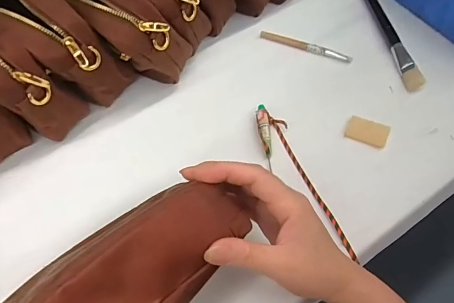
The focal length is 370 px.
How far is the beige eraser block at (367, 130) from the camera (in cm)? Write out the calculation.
Edges: (345, 125), (387, 139)
Real span across the line of sight ≈ 5.1 cm
Apparent span = √((387 − 345)² + (139 − 125)²) = 44 px
Distance from the camera = focal length × real span ÷ apparent span = 370 × 5.1 ÷ 44 = 42.9 cm
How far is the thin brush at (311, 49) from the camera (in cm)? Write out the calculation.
Edges: (260, 33), (352, 60)
Real span across the line of sight ≈ 13.1 cm
Apparent span = √((352 − 260)² + (60 − 33)²) = 96 px
Distance from the camera = focal length × real span ÷ apparent span = 370 × 13.1 ÷ 96 = 50.5 cm
